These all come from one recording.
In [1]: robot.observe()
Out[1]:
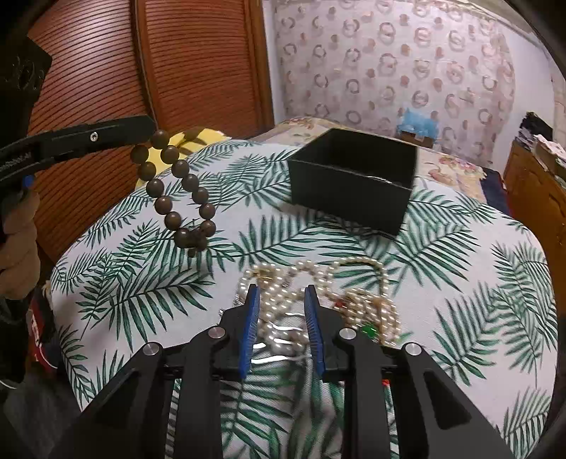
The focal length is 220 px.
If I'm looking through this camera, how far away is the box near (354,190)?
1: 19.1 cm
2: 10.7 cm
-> 1: 19.1 cm
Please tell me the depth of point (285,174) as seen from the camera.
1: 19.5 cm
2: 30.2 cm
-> 2: 30.2 cm
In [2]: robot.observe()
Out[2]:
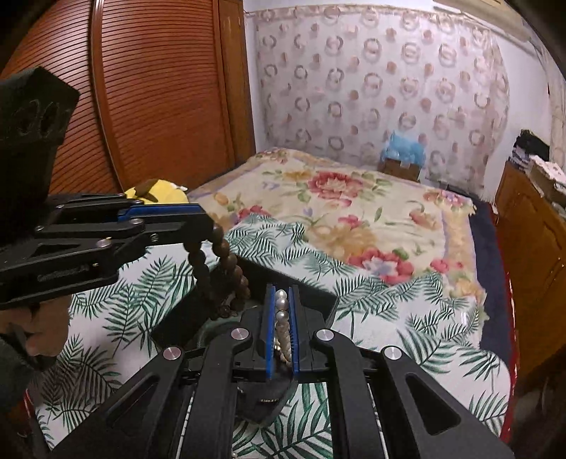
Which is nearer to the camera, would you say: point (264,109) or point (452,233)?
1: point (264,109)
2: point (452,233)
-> 2: point (452,233)
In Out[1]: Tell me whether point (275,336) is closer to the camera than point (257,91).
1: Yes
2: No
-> 1: Yes
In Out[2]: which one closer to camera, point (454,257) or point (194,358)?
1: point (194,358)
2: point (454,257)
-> 1: point (194,358)
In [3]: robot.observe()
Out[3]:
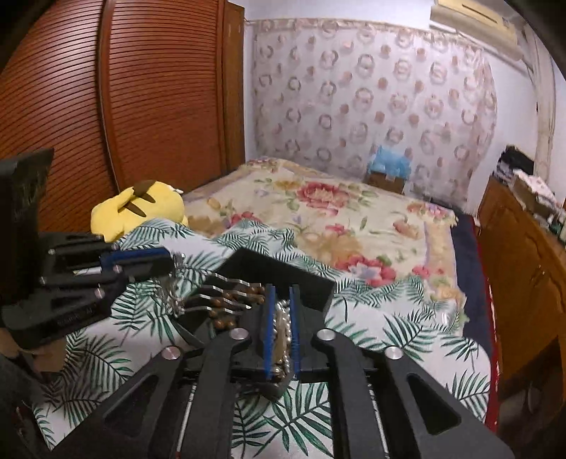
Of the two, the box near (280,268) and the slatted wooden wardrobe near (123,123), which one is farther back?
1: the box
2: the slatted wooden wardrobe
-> 2: the slatted wooden wardrobe
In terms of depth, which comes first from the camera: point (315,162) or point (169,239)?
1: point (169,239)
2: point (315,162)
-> 1: point (169,239)
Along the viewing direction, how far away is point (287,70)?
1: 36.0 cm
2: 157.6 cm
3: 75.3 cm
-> 2: 157.6 cm
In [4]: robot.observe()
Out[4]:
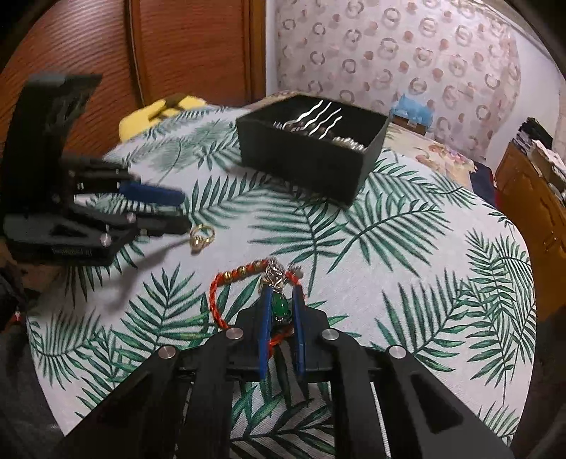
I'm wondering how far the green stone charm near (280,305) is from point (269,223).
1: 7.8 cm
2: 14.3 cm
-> 1: 7.8 cm
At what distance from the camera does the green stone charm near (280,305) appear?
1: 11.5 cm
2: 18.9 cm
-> 1: 11.5 cm
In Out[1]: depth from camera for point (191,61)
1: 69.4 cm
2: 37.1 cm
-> 1: 69.4 cm
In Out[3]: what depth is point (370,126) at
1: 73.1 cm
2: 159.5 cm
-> 2: 159.5 cm
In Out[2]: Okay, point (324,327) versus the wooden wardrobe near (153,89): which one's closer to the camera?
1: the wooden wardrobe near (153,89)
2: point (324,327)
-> 2: point (324,327)
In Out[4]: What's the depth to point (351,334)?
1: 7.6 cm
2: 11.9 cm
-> 2: 11.9 cm
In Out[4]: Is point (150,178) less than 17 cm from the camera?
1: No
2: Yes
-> 1: No
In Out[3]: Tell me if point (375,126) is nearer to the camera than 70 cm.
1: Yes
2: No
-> 2: No
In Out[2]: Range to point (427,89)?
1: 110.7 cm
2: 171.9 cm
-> 1: 110.7 cm
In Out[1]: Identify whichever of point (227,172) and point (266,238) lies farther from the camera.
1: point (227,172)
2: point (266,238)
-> 1: point (227,172)
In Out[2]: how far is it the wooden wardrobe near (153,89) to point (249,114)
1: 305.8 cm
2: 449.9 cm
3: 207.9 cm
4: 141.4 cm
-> 4: 141.4 cm
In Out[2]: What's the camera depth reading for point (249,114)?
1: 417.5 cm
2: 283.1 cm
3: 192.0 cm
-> 3: 192.0 cm
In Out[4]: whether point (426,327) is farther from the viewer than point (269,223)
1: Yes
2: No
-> 2: No
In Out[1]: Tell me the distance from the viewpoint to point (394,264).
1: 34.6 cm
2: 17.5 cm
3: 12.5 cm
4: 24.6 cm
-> 2: 17.5 cm
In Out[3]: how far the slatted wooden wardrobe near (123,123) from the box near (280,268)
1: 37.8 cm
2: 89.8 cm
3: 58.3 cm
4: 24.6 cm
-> 2: 89.8 cm
